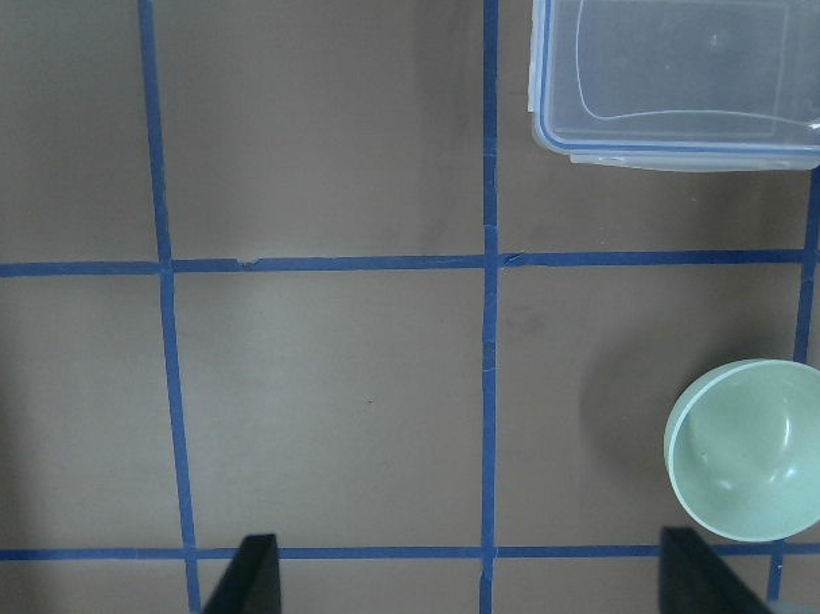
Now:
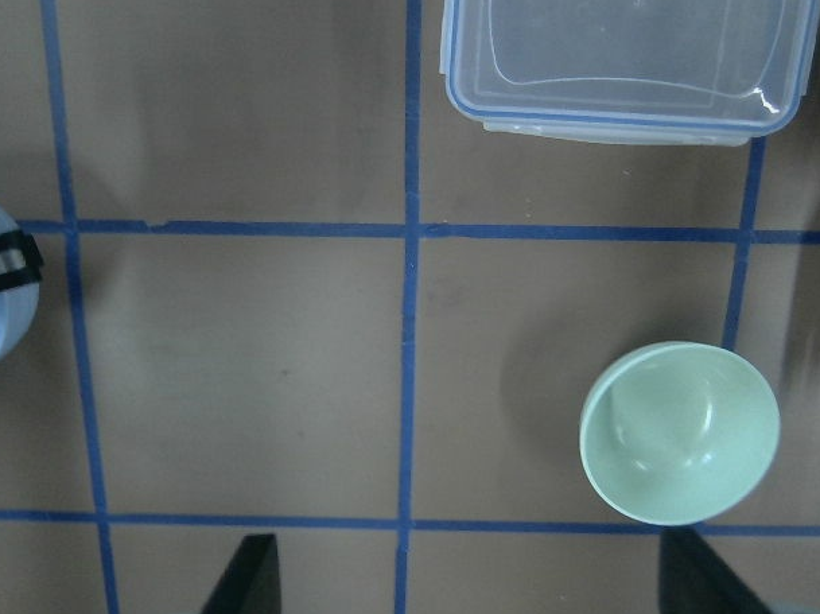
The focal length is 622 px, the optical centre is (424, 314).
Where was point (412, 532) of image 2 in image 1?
[496, 560]
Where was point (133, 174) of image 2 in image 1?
[228, 216]
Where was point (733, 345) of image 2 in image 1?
[806, 361]
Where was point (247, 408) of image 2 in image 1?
[332, 439]
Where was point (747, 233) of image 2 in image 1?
[813, 253]
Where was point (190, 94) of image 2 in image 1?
[282, 141]
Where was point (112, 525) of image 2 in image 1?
[199, 562]
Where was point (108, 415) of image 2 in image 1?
[197, 450]
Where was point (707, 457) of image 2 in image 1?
[790, 472]
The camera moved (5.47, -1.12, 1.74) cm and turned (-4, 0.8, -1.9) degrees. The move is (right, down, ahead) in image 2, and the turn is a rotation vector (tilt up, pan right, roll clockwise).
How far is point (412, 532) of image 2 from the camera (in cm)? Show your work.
Match in image 1: (496, 560)
Lens distortion: small
Without the rotation = (496, 560) rotated by (4, -0.8, 1.9) degrees = (478, 513)
Parallax in x = 478 − 412 = 66 px
Pixels from centre = 478 − 424 = 54 px
Depth = (focal length × move right − pixels from centre × move ahead) ÷ parallax = (622 × 5.47 − 54 × 1.74) ÷ 66 = (3402.34 − 93.96) ÷ 66 = 3308.38 ÷ 66 = 50.1 cm
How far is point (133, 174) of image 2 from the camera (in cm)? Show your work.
Match in image 1: (228, 216)
Lens distortion: small
Without the rotation = (228, 216) rotated by (4, -0.8, 1.9) degrees = (220, 164)
Parallax in x = 220 − 133 = 87 px
Pixels from centre = 220 − 424 = -204 px
Depth = (focal length × move right − pixels from centre × move ahead) ÷ parallax = (622 × 5.47 − (-204) × 1.74) ÷ 87 = (3402.34 − (-354.96)) ÷ 87 = 3757.3 ÷ 87 = 43.2 cm
